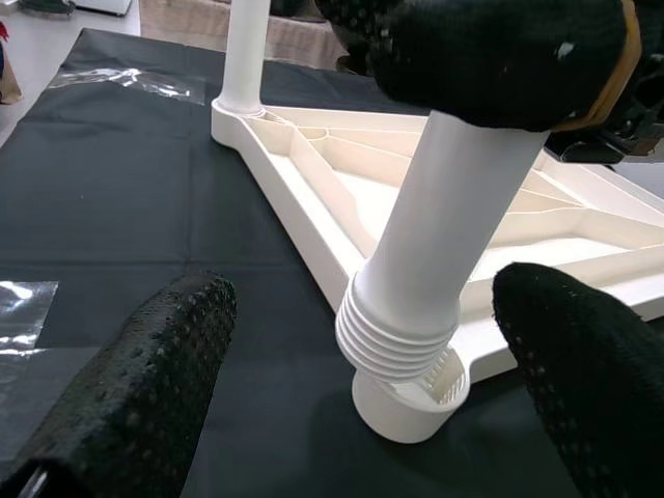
In this image, the depth of pixel (264,308) is roughly 23 cm.
The camera sees pixel (231,206) at a depth of 31 cm.
The depth at pixel (304,426) is 18 cm.
The distance from pixel (549,232) to pixel (231,206) is 28 cm.
Along the optical axis, pixel (549,232) lies beyond pixel (410,231) by 24 cm.
Of pixel (82,57) and pixel (419,375), the shallower in depth is pixel (419,375).
